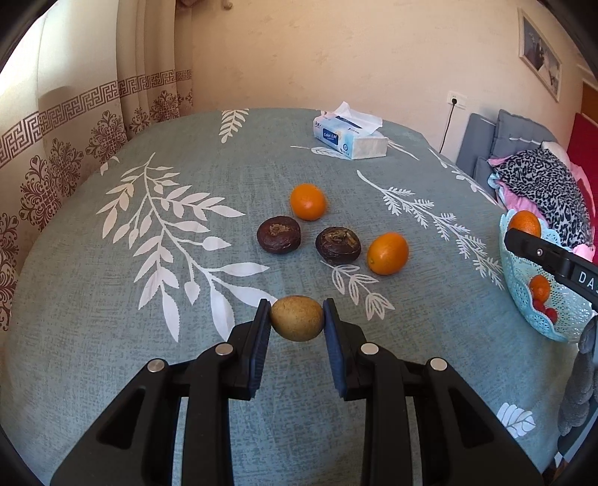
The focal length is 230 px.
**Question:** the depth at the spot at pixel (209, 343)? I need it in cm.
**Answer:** Depth: 14.6 centimeters.

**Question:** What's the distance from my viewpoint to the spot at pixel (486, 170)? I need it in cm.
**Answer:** The spot at pixel (486, 170) sits about 106.0 centimeters away.

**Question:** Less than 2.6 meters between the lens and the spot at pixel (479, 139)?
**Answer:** Yep

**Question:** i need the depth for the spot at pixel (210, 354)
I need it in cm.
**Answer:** Roughly 7.1 centimeters.

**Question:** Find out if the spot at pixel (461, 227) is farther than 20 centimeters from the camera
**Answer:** Yep

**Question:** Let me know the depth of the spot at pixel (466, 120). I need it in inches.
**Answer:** Approximately 42.5 inches.

